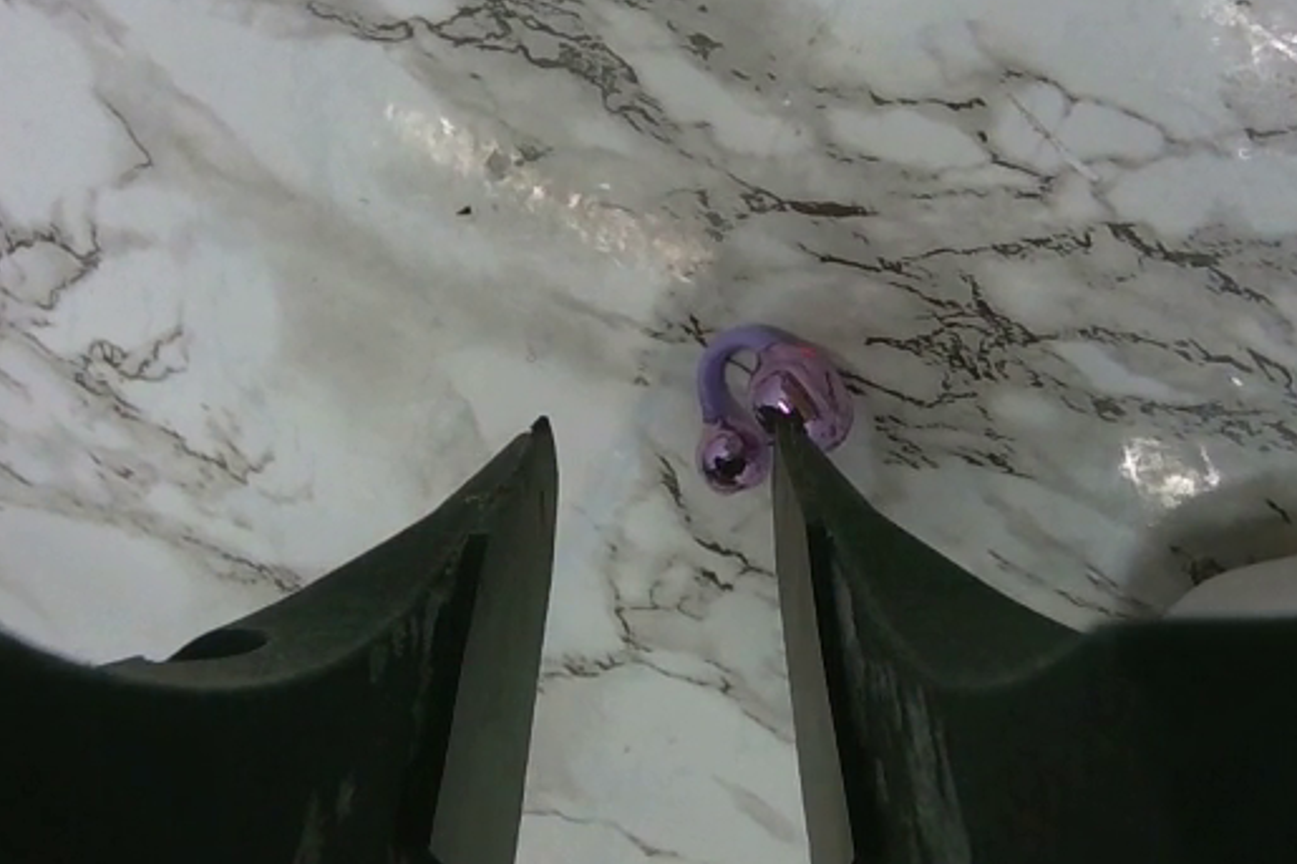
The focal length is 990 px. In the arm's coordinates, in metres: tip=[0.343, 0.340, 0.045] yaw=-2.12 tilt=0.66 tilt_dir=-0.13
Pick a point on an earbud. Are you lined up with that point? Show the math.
Earbud: pixel (799, 384)
Going straight down, the gripper lands at: (709, 403)
Offset right in the picture ≈ 0.017 m
Offset up in the picture ≈ 0.007 m
Picture right, in the arm's axes = (cos(yaw), sin(yaw)) = (cos(-2.12), sin(-2.12)) = (-0.522, -0.853)
Picture up, in the arm's axes = (-sin(yaw), cos(yaw)) = (0.853, -0.522)
Move = offset right * picture right + offset up * picture up = 0.017 * (-0.522, -0.853) + 0.007 * (0.853, -0.522) = (-0.003, -0.018) m
New position = tip + move = (0.343, 0.340) + (-0.003, -0.018) = (0.340, 0.322) m
Distance to move = sqrt((-0.003)^2 + (-0.018)^2) = 0.018 m
Lined up (within 0.02 m)? 0.018 < 0.02, so yes
